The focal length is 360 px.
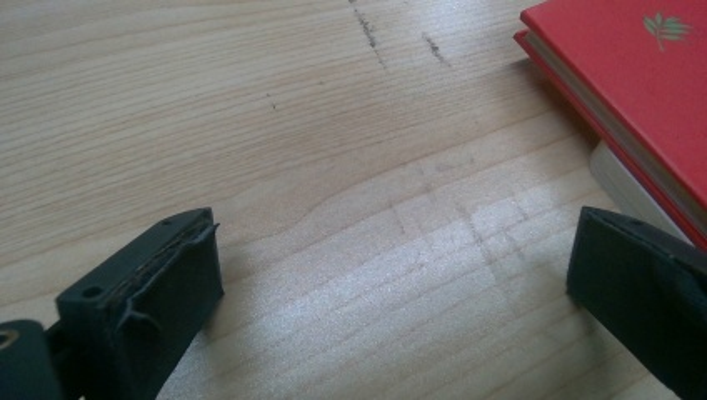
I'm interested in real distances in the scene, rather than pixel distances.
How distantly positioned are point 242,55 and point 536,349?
134 millimetres

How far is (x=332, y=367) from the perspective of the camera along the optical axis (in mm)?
88

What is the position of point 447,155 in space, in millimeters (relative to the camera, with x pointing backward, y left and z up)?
(-114, -30, 14)

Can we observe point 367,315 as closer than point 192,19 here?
Yes

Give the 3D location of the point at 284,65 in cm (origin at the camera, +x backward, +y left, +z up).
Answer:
(-13.3, 2.6, 4.9)

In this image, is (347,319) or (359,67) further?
(359,67)

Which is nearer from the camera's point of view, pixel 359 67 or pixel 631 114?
pixel 631 114

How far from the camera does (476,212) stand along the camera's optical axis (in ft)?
0.347

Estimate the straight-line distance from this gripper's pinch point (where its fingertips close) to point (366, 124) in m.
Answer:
0.034

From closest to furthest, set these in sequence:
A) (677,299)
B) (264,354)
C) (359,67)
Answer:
(677,299) < (264,354) < (359,67)

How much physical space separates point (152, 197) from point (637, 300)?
0.407ft

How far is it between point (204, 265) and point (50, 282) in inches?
2.21

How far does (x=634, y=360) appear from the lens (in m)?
0.088

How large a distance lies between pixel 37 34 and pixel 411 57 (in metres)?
0.146

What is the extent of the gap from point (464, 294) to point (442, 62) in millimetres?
84

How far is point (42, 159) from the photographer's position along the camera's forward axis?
0.381ft

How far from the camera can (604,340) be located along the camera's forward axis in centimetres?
9.0

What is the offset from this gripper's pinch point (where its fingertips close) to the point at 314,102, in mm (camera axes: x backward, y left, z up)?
(-11, 23, 41)

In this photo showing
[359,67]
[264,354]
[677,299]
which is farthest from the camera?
[359,67]

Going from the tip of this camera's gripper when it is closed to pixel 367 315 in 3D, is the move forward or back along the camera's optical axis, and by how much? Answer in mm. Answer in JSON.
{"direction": "back", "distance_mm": 20}

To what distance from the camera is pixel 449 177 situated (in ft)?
0.364

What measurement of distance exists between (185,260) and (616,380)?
10.2 centimetres

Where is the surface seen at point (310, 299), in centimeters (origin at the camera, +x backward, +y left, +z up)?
(-9.5, 1.1, -2.6)

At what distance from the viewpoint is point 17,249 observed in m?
0.103

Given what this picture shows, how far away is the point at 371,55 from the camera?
13.4cm

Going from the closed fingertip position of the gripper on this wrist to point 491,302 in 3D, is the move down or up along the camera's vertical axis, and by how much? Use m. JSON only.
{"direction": "down", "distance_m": 0.019}

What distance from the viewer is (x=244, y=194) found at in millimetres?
110
